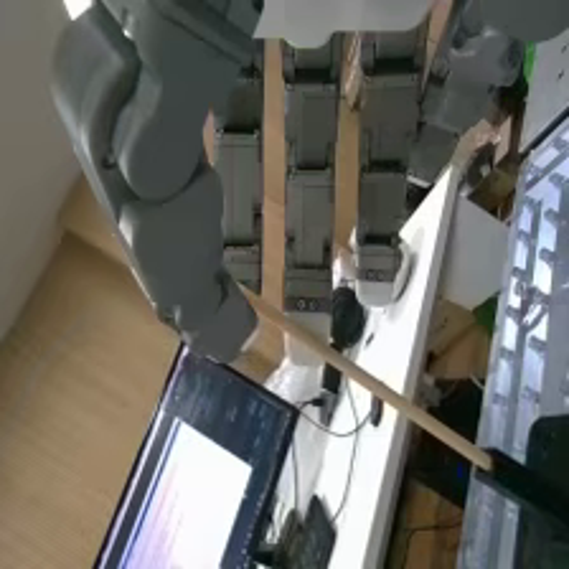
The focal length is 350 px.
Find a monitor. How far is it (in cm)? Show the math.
Position in the image: (199, 494)
Endpoints: (137, 456), (267, 507)
Span in the image = √((267 − 137)² + (507 − 456)²) = 140 px
Real span ≈ 32.2 cm
Depth = focal length × real span / span in the image = 350 × 32.2 / 140 = 80.5 cm
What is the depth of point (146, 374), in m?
2.395
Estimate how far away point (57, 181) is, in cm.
219.3
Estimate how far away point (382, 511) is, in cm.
47.7
